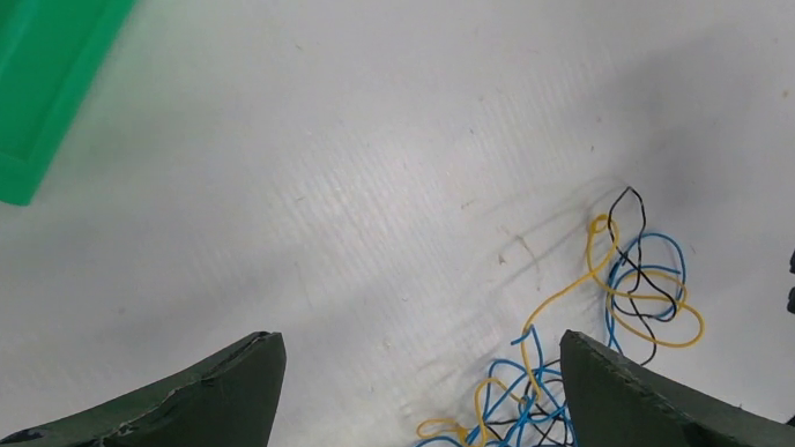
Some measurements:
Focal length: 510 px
The straight-line distance between the gripper tips and the green plastic bin seen at 1,110 is 6.0 inches.
